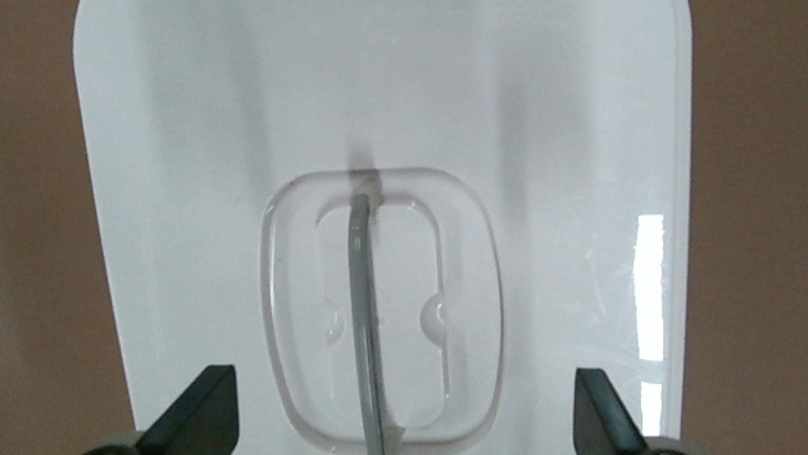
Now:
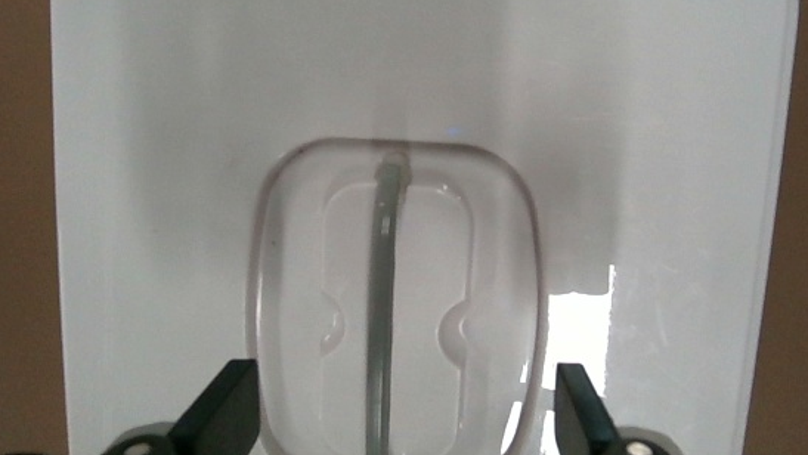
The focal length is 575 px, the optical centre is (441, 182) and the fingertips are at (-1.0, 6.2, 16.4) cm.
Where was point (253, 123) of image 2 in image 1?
[251, 166]
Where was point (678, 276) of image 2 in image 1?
[610, 260]
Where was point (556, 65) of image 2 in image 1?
[489, 97]
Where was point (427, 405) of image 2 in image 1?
[418, 379]
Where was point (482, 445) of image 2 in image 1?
[467, 407]
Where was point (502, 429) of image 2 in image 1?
[482, 393]
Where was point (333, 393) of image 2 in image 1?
[341, 376]
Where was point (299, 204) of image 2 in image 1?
[296, 227]
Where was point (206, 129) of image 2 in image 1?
[214, 174]
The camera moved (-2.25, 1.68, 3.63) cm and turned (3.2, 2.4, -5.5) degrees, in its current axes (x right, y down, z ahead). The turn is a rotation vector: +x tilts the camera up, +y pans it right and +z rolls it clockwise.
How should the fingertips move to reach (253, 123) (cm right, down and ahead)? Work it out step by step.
Match in image 1: (251, 166)
Lens distortion: small
Corrected for the turn = (251, 166) rotated by (-3.2, -2.4, 5.5) degrees = (225, 179)
Shift in y = 179 − 123 = 56 px
Pixels from centre = 179 − 182 = -3 px
Depth = (focal length × move down − pixels from centre × move ahead) ÷ shift = (575 × 1.68 − (-3) × 3.63) ÷ 56 = (966 − (-10.89)) ÷ 56 = 976.89 ÷ 56 = 17.4 cm
Right of the camera = (x − centre x) × depth ÷ focal length = (253 − 441) × 17.4 ÷ 575 = -5.7 cm
Down from the camera = (y − centre y) × depth ÷ focal length = (123 − 182) × 17.4 ÷ 575 = -1.8 cm
Offset = (right, down, depth) − fingertips = (-5.7, -1.8, 17.4) − (-1.0, 6.2, 16.4) = (-4.7, -8.0, 1.0) cm
If I closed now, would that point be between the fingertips? no
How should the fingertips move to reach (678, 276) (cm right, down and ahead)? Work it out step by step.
Match in image 1: (610, 260)
Lens distortion: small
Corrected for the turn = (610, 260) rotated by (-3.2, -2.4, 5.5) degrees = (576, 307)
Shift in x = 576 − 678 = -102 px
Pixels from centre = 576 − 441 = 135 px
Depth = (focal length × move right − pixels from centre × move ahead) ÷ shift = (575 × (-2.25) − 135 × 3.63) ÷ (-102) = (-1293.75 − 490.05) ÷ (-102) = -1783.8 ÷ (-102) = 17.5 cm
Right of the camera = (x − centre x) × depth ÷ focal length = (678 − 441) × 17.5 ÷ 575 = 7.2 cm
Down from the camera = (y − centre y) × depth ÷ focal length = (276 − 182) × 17.5 ÷ 575 = 2.9 cm
Offset = (right, down, depth) − fingertips = (7.2, 2.9, 17.5) − (-1.0, 6.2, 16.4) = (8.2, -3.3, 1.1) cm
If I closed now, would that point be between the fingertips? no
